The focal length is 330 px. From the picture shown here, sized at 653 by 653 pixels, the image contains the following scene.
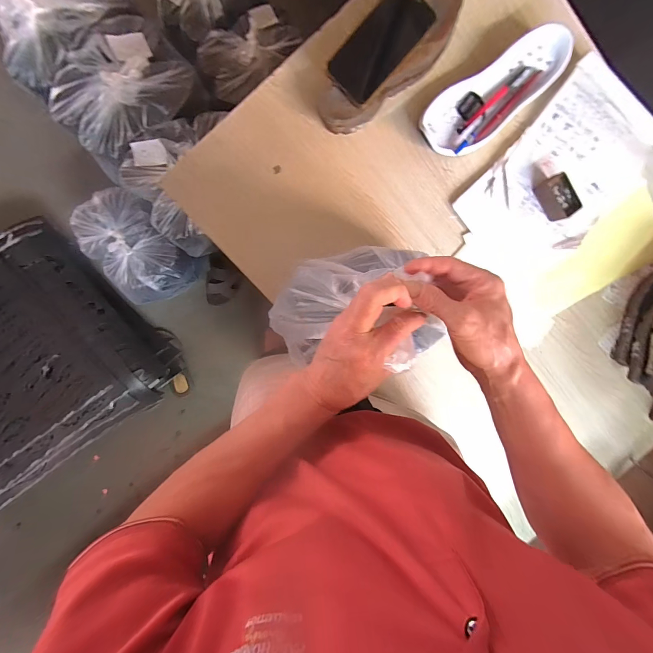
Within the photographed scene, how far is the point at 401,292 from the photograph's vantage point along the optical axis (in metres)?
0.293

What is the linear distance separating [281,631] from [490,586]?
113 mm

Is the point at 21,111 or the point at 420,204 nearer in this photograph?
the point at 420,204

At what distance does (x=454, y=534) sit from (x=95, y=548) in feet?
0.896

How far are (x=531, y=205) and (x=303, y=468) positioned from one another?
1.837 feet

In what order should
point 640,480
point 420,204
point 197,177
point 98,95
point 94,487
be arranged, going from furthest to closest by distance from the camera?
point 94,487 > point 98,95 > point 640,480 > point 420,204 > point 197,177

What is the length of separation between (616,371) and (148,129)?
1068mm

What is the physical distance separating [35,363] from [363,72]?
120.4cm

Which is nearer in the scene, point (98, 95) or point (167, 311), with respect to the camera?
point (98, 95)

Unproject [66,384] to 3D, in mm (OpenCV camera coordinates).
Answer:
(-808, 181, 1022)

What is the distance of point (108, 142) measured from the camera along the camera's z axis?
71.8cm

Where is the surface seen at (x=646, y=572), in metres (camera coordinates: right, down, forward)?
(0.264, 0.203, 0.271)

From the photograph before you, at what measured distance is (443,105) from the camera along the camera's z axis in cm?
51.6

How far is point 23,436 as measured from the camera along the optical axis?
1023mm

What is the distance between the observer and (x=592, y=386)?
618 mm

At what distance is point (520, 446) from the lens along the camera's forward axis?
32.5 centimetres

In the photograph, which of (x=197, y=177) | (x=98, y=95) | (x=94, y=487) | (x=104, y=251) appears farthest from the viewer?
(x=94, y=487)

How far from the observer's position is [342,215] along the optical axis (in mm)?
540

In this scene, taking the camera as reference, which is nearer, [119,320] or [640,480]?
[640,480]

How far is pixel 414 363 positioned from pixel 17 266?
117.2cm

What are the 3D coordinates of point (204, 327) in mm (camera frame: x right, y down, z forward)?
(-460, 6, 1235)

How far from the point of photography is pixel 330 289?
37.5 cm

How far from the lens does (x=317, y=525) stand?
9.00 inches
